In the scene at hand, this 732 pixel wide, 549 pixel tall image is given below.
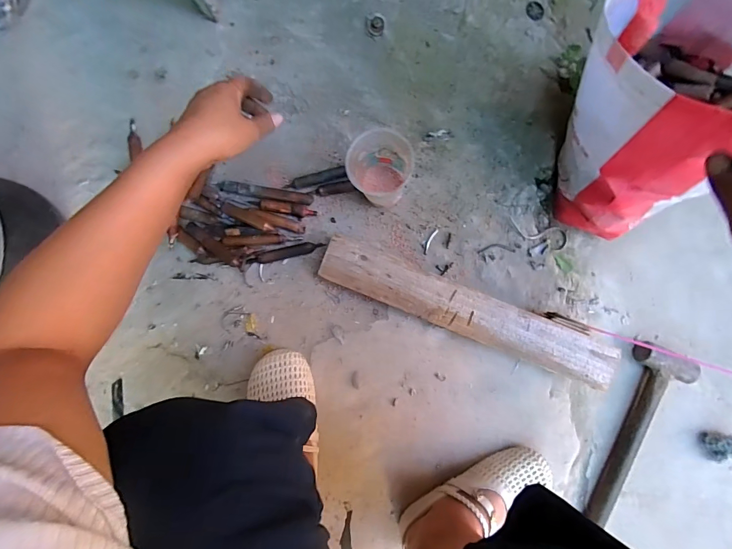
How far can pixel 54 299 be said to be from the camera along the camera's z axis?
0.25 meters

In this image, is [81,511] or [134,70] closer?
[81,511]

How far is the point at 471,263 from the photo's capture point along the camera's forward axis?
0.60m

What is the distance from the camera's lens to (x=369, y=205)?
612 mm

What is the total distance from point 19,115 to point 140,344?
41.2 centimetres

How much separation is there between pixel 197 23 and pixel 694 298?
0.97m

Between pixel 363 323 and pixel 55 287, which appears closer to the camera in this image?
pixel 55 287

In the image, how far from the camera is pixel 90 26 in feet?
1.94

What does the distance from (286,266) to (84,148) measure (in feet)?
1.21

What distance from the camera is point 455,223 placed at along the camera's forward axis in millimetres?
606

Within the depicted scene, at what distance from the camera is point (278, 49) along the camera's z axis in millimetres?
609

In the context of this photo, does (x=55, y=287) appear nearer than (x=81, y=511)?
No

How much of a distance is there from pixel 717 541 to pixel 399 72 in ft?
3.18

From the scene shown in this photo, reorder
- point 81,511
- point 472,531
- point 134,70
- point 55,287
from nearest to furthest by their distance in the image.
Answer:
point 81,511, point 55,287, point 472,531, point 134,70

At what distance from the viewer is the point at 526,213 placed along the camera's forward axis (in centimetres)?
61.2

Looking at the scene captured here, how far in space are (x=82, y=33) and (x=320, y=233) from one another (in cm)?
49.2

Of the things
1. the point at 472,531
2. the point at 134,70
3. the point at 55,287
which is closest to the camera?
the point at 55,287

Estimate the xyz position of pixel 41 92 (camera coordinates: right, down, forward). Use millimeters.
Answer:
(-512, -287, 584)

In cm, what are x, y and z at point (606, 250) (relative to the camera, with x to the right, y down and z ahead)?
(41.1, -4.0, 63.3)

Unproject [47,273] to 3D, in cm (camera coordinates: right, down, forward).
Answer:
(-21.7, -0.1, 25.3)

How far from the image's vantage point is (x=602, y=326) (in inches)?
25.33

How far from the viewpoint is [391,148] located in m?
0.52

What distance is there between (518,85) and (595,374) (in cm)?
46.8
